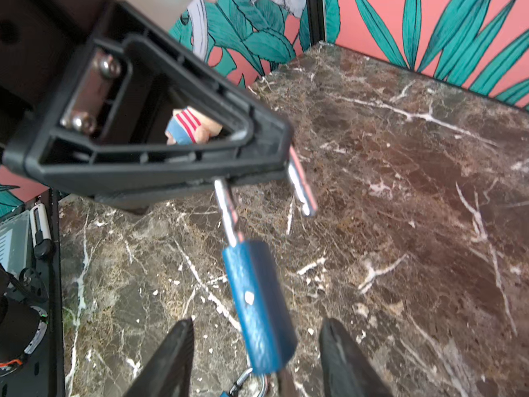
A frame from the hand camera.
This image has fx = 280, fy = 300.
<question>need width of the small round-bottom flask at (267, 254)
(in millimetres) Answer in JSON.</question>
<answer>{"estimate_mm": null}</answer>
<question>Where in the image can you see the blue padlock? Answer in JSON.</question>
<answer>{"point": [258, 296]}</answer>
